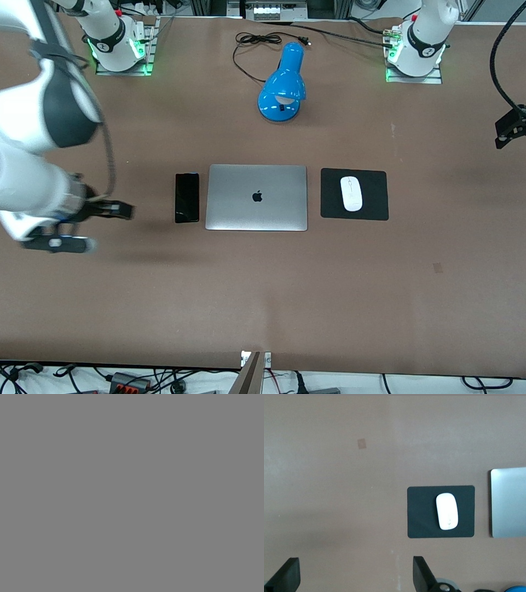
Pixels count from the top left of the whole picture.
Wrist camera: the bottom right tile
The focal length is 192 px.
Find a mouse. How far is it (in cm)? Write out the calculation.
Location: (447, 511)
Edge pixels: (444, 492), (449, 529)
Size in the image = √((449 - 444)² + (529 - 492)²) = 37 px
True size ≈ 11.1 cm
Distance from the camera = focal length × true size / size in the image = 192 × 11.1 / 37 = 57.6 cm
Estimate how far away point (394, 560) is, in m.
0.607
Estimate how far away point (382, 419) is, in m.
0.572
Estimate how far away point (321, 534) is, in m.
0.608
